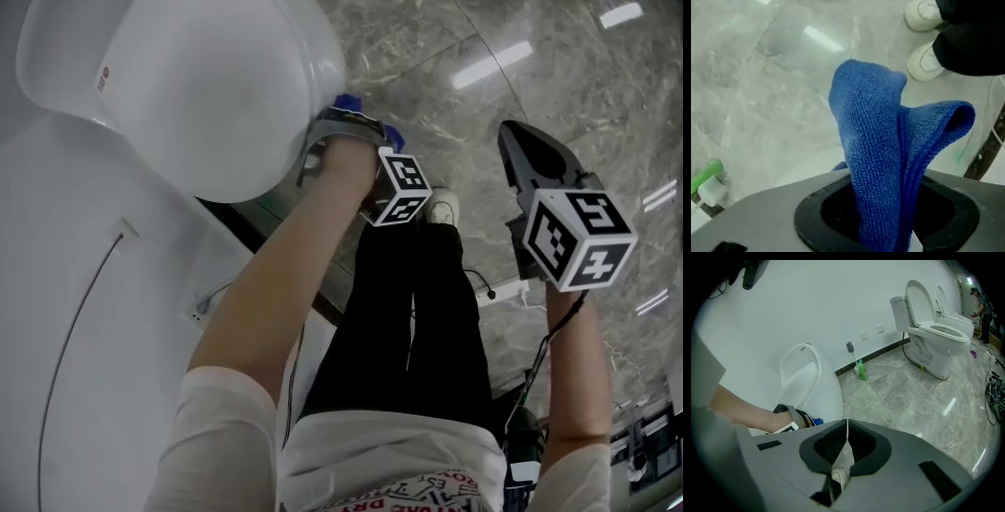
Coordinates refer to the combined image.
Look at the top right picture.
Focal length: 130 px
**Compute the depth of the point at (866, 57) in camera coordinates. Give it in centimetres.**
In this image, the depth of the point at (866, 57) is roughly 35.6 centimetres.

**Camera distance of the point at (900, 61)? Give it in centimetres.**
Relative to the camera, the point at (900, 61) sits at a depth of 35.8 centimetres.

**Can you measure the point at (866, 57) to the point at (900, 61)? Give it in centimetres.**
The point at (900, 61) lies at a distance from the point at (866, 57) of about 11.1 centimetres.

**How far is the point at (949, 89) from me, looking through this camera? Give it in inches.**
The range from the camera to the point at (949, 89) is 15.6 inches.

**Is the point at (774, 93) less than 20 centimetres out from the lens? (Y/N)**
N.

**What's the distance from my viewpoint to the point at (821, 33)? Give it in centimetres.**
The distance from the camera to the point at (821, 33) is 33.8 centimetres.

